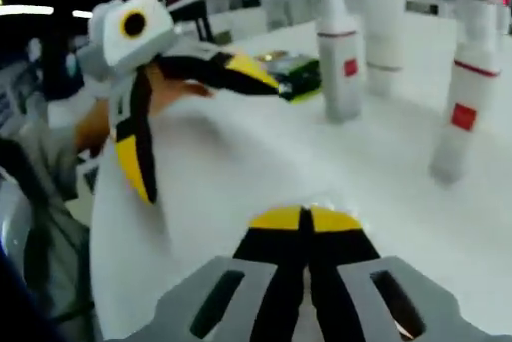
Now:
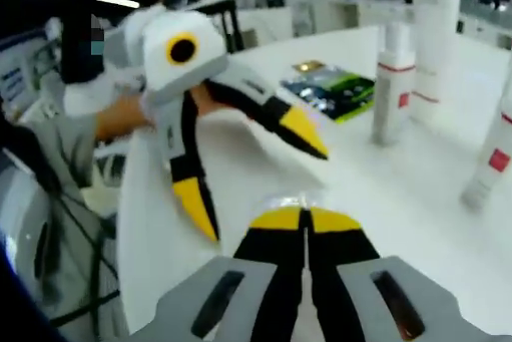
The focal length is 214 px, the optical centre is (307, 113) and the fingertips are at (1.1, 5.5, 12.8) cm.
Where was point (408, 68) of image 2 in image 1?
[348, 34]
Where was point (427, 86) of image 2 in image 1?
[379, 55]
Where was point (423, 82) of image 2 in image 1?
[374, 51]
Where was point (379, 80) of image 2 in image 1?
[321, 51]
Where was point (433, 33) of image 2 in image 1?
[377, 0]
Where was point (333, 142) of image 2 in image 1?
[286, 123]
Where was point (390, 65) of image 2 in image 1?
[329, 32]
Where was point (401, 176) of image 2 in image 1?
[360, 150]
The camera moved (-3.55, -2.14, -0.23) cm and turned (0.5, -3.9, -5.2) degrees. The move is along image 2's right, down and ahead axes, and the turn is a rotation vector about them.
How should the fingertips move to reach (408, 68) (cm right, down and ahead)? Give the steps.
In image 1: (348, 34)
Lens distortion: too large to triangulate
Depth ≈ 16.5 cm
Right of the camera ≈ 8.6 cm
Down from the camera ≈ -3.8 cm
From the fingertips = (right, down, depth) − fingertips = (8.6, -3.8, 16.5) − (1.1, 5.5, 12.8) = (7.5, -9.3, 3.7) cm
Between the fingers? no
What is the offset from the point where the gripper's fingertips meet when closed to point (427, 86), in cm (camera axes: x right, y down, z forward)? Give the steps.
In image 1: (379, 55)
Lens distortion: too large to triangulate
Depth ≈ 21.1 cm
Right of the camera ≈ 13.4 cm
Down from the camera ≈ -3.0 cm
From the fingertips = (right, down, depth) − fingertips = (13.4, -3.0, 21.1) − (1.1, 5.5, 12.8) = (12.3, -8.5, 8.3) cm
Between the fingers? no
